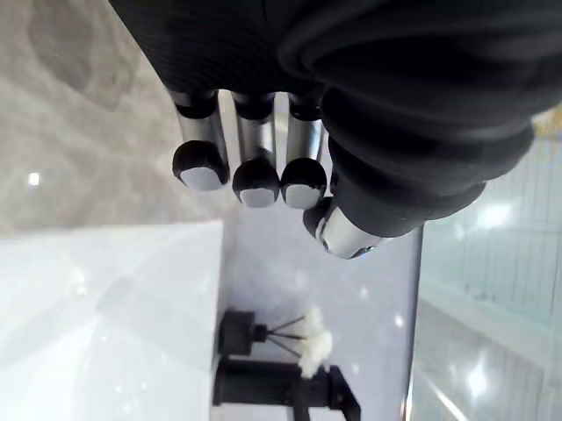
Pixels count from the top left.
How far is the surface at column 82, row 108 from where the picture was taken? Measure in millimetres.
Answer: 144
Based on this photo, what's the distance between the surface at column 143, row 187 and the surface at column 136, row 241? Measure in millimetres.
Answer: 82
I'm trying to figure out if the surface at column 364, row 226 or the surface at column 136, row 241 is closer to the camera. Which?
Answer: surface at column 364, row 226
Given the surface at column 3, row 249 and the surface at column 241, row 142, return the one farther from the camera.
Answer: surface at column 3, row 249
Next, the distance between the surface at column 3, row 249 and the surface at column 241, row 142. Measure in millimetres.
Answer: 146
depth of the surface at column 143, row 187
Measure in millimetres.
Answer: 189
How far off is the surface at column 69, row 51 from whoever took this picture? Measure in millimetres.
Answer: 127
